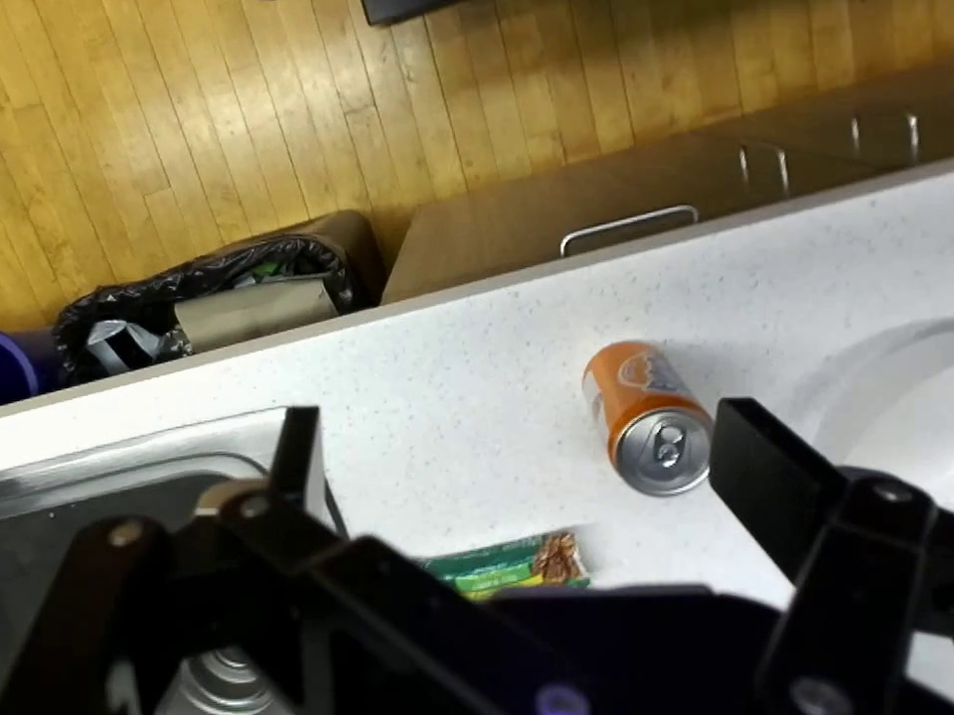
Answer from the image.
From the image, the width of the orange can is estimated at 0.056 m.
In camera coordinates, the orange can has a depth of 0.377 m.
